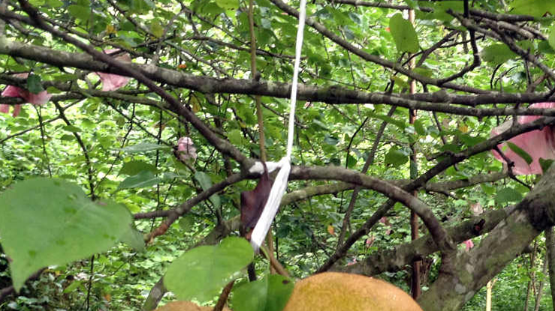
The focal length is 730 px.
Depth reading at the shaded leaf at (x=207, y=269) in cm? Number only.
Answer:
34.5
